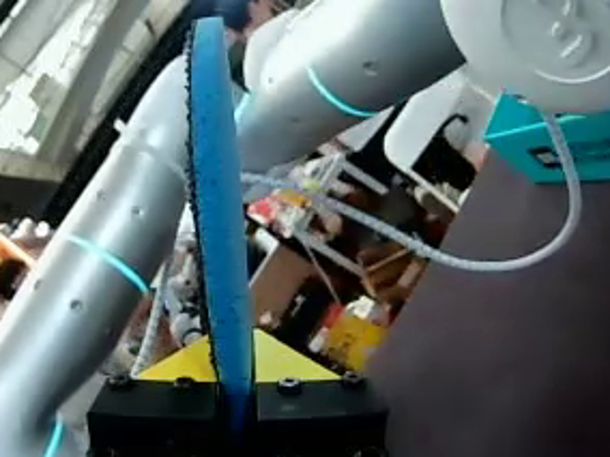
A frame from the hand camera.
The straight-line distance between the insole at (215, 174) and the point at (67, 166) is 754 centimeters.
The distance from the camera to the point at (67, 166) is 654 centimeters.
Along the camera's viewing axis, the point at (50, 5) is 482 centimeters out.
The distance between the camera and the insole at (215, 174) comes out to 8 centimeters.
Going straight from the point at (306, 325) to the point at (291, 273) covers 37 centimeters.
